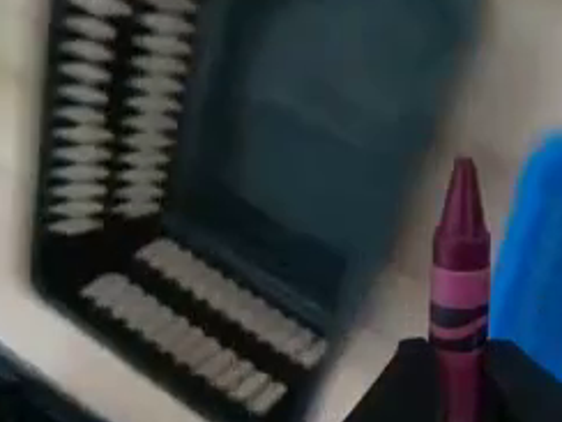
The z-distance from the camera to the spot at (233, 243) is 26.9 centimetres.
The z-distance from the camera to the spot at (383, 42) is 20.9 centimetres.
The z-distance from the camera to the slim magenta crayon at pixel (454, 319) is 10.0 centimetres.
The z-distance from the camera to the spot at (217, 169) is 26.2 centimetres.
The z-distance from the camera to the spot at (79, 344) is 34.9 centimetres.
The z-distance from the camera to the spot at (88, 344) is 34.4 centimetres.
